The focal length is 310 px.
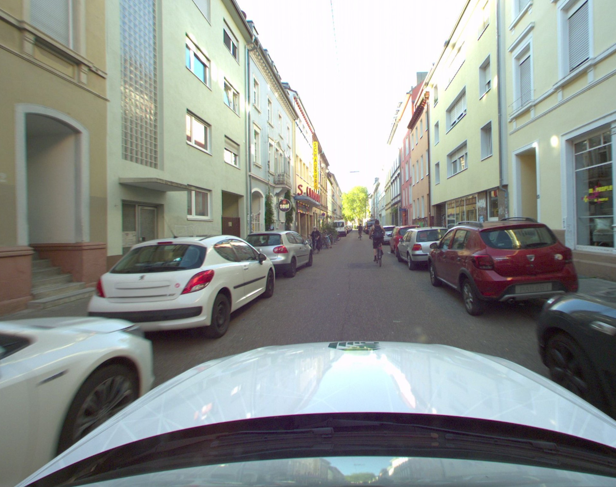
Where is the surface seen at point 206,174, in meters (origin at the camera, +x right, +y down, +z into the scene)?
(-4.04, -2.81, 13.25)

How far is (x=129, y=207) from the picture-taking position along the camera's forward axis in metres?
9.43

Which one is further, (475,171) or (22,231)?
(475,171)

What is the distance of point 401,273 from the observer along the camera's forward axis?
9.73 m

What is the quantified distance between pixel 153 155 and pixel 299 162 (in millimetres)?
25338

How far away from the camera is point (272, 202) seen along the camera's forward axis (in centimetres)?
2326

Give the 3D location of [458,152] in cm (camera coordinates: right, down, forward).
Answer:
(859, -505, 1629)

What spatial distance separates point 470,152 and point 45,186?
1537 cm

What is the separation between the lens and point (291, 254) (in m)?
9.84

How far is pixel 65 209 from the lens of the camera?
7.73 meters

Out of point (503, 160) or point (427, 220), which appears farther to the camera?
point (427, 220)

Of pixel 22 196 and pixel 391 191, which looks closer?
pixel 22 196

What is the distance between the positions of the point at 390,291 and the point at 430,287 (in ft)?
3.92

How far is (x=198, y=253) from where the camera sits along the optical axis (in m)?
4.64

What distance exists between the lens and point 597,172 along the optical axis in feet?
27.7

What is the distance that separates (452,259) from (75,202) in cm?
828

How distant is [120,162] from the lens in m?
8.70

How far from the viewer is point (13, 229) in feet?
20.6

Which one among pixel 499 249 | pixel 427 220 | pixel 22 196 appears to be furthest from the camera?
pixel 427 220

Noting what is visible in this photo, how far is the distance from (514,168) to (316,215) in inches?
1535

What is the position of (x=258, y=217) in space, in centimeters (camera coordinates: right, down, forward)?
(-308, -169, 2102)

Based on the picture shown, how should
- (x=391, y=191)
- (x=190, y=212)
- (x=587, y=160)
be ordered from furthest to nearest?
1. (x=391, y=191)
2. (x=190, y=212)
3. (x=587, y=160)

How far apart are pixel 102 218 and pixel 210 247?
4.75 m
